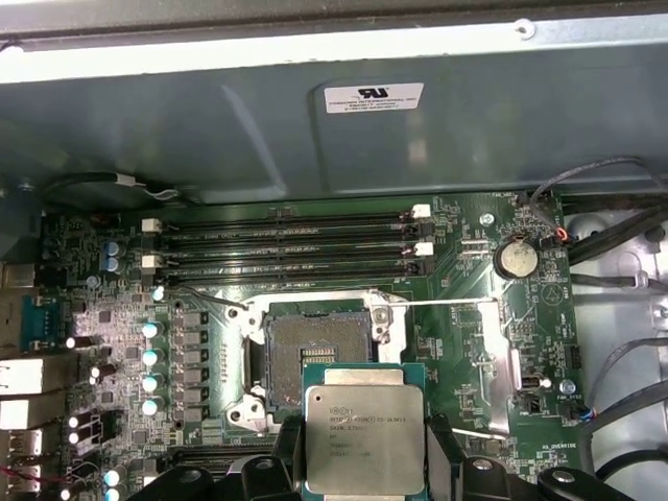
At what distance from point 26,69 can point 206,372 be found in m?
0.173

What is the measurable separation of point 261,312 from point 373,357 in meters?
0.066

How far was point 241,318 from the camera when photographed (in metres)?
0.231

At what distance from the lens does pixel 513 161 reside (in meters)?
0.193

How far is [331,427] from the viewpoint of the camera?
14.8 centimetres

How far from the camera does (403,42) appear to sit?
91mm

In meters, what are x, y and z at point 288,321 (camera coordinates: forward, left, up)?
(0.230, 0.024, -0.036)

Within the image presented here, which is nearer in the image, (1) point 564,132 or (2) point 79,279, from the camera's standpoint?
(1) point 564,132

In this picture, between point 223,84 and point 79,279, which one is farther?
point 79,279

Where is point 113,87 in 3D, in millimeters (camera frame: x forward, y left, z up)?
(117, 63, 48)

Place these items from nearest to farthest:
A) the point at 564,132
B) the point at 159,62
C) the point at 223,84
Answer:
the point at 159,62 → the point at 223,84 → the point at 564,132

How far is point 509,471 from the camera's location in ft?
0.716

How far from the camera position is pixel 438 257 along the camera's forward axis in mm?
234

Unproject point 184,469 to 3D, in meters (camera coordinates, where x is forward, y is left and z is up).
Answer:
(0.104, 0.037, -0.054)

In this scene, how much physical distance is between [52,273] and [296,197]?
5.65 inches

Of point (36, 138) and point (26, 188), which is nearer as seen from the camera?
point (36, 138)

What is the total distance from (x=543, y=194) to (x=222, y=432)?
22.2cm

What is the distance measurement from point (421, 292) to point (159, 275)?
5.72 inches

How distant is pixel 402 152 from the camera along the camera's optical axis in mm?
179

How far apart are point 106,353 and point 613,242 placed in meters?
0.298

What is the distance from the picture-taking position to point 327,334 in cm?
22.8

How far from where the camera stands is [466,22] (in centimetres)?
9.1

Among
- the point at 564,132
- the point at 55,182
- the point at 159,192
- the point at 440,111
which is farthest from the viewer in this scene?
the point at 159,192
